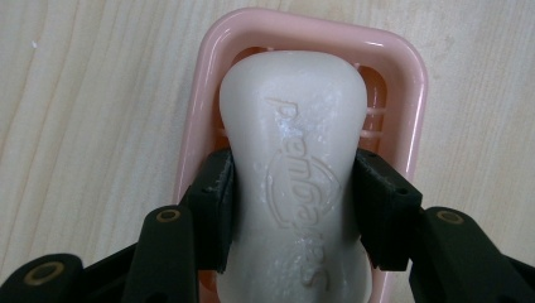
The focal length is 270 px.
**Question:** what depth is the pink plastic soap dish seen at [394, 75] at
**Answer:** 103 mm from the camera.

